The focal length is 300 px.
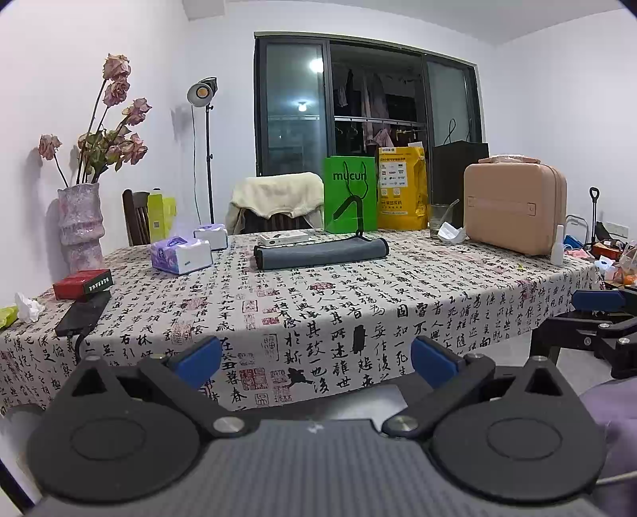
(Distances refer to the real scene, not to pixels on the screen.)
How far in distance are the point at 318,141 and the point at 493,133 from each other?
6.355 ft

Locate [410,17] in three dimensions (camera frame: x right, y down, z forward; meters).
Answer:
(0.927, -2.458, 2.068)

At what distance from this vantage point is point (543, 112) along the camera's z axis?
2.242 metres

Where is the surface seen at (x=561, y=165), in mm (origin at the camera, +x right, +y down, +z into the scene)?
(2666, -1088, 2282)

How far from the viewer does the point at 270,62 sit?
6.914ft

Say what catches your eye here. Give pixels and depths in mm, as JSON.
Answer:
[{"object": "red box", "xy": [83, 283], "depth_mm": 435}, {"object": "table", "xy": [358, 310], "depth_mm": 392}, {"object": "yellow bag", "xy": [402, 195], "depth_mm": 1006}, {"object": "grey towel", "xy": [321, 253], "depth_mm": 621}, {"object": "black phone", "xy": [82, 314], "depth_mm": 355}, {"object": "pink case", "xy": [516, 207], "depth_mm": 610}]

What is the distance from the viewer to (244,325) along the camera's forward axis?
36.1cm

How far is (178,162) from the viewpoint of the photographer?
1863 millimetres

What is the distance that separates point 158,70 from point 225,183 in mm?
1027

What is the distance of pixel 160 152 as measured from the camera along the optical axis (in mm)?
1489

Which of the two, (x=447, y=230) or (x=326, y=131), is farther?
(x=326, y=131)

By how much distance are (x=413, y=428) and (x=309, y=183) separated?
1.818 meters

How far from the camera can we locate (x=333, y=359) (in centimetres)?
38.8

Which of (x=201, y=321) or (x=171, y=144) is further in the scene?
(x=171, y=144)

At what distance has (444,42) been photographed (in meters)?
2.208

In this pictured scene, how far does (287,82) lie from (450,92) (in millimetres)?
1678

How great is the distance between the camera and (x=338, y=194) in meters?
0.987

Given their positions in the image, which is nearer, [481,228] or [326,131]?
[481,228]
